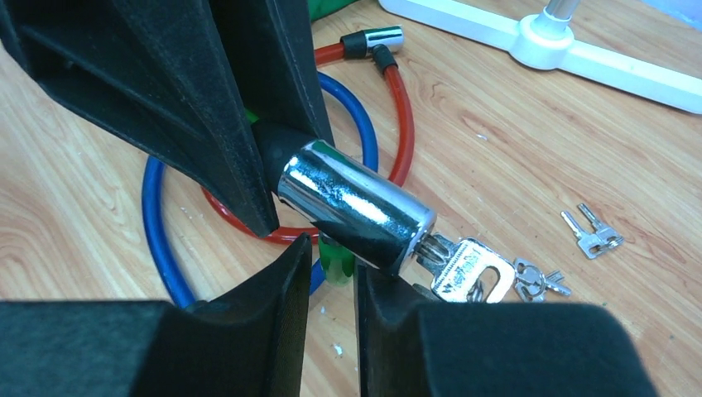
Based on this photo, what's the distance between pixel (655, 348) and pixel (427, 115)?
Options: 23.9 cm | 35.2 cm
23.9 cm
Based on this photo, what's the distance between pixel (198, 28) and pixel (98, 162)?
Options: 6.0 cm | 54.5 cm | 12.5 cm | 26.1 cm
26.1 cm
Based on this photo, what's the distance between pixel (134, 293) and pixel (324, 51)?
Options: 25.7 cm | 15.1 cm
25.7 cm
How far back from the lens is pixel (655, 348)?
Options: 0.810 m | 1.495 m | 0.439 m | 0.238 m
0.238 m
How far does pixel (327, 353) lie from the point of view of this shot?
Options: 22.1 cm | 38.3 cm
22.1 cm
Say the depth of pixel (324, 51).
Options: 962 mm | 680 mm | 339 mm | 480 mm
339 mm
